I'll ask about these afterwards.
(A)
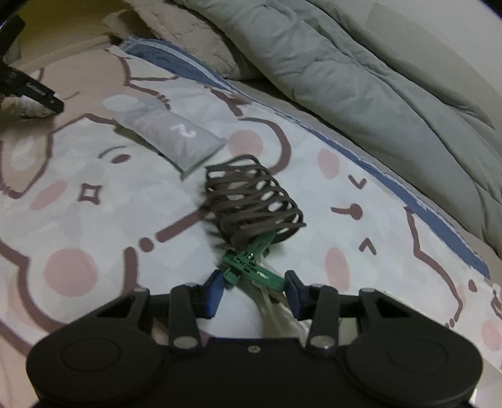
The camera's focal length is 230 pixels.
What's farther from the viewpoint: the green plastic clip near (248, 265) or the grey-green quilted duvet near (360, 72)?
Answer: the grey-green quilted duvet
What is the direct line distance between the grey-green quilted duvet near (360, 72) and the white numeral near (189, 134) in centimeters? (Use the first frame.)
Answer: 41.8 centimetres
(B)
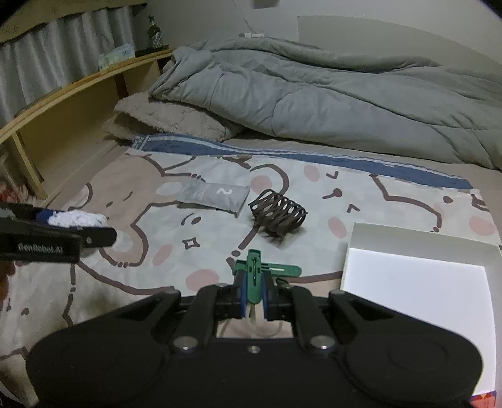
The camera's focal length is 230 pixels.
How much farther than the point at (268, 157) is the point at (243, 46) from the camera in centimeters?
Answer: 22.2 centimetres
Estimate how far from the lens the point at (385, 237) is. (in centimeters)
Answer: 29.7 centimetres
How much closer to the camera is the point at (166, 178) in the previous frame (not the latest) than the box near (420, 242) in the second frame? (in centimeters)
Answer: 5.9 centimetres
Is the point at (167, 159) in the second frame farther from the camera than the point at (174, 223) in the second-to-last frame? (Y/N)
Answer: Y
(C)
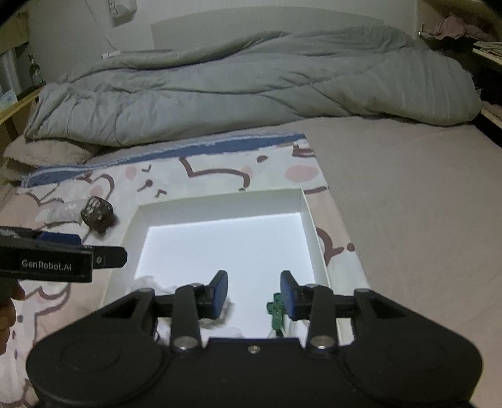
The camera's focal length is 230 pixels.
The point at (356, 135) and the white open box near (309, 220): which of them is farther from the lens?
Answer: the point at (356, 135)
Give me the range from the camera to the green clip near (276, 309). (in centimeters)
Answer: 24.7 centimetres
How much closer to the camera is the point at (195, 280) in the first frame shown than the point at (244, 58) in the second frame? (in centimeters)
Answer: 51.1 centimetres
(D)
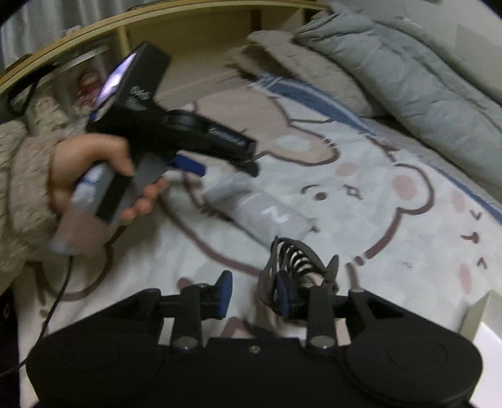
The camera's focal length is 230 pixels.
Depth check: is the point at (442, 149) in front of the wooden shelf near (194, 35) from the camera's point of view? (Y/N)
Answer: Y
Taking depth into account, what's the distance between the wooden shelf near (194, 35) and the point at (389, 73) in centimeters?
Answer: 72.9 centimetres
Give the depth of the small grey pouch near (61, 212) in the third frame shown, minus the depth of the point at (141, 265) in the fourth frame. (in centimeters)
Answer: 15.8 centimetres
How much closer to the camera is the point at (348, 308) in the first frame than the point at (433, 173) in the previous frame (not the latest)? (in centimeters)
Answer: 34.3 centimetres
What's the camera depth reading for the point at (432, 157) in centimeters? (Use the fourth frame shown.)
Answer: 40.8 centimetres
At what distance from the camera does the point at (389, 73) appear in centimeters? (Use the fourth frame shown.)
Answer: 40.9 centimetres
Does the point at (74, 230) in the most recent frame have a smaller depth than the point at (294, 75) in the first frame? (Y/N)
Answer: Y
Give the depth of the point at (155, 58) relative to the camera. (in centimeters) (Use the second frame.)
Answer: 78.1 centimetres
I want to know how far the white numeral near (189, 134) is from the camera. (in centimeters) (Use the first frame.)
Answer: 23.5 centimetres
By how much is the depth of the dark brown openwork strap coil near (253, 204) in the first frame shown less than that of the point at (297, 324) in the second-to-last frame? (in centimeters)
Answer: 8.1 centimetres
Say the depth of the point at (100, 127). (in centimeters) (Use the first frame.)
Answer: 24.0 centimetres
